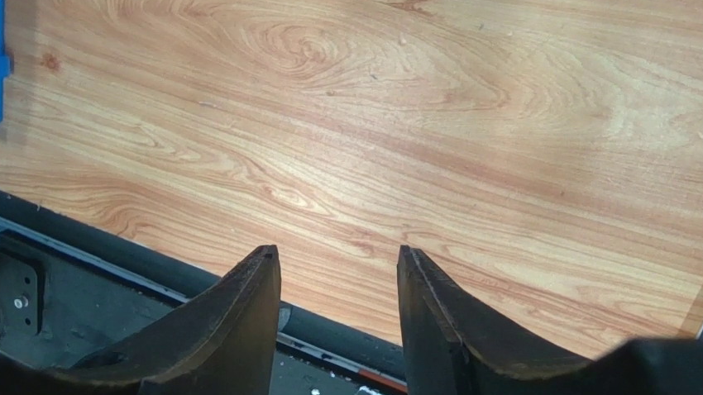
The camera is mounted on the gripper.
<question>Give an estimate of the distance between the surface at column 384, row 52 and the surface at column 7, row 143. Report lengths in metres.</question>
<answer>0.310 meters.</answer>
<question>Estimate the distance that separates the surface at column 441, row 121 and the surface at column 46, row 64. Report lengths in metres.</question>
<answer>0.283 meters.</answer>
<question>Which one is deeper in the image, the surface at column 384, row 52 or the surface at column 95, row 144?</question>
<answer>The surface at column 95, row 144.</answer>
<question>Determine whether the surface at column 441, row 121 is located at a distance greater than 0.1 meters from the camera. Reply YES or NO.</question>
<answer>YES.</answer>
